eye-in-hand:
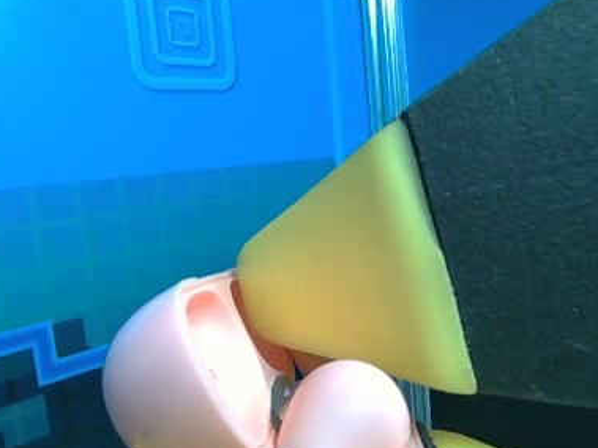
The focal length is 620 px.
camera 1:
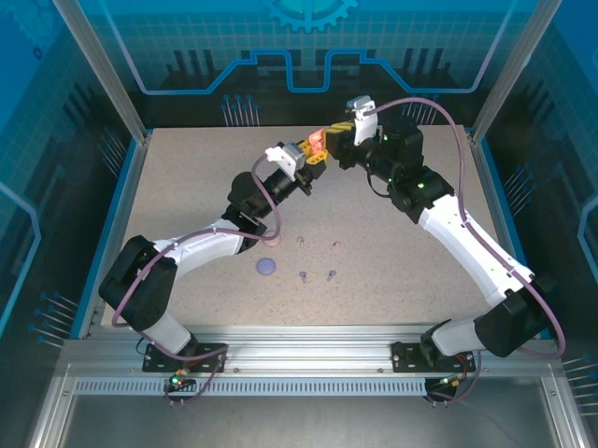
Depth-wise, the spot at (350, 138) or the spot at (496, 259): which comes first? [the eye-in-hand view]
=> the spot at (496, 259)
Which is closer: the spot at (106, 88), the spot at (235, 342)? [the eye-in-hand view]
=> the spot at (235, 342)
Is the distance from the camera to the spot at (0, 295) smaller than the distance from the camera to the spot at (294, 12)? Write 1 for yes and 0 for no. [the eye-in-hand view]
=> 1
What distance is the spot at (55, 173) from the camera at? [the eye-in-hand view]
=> 500 mm
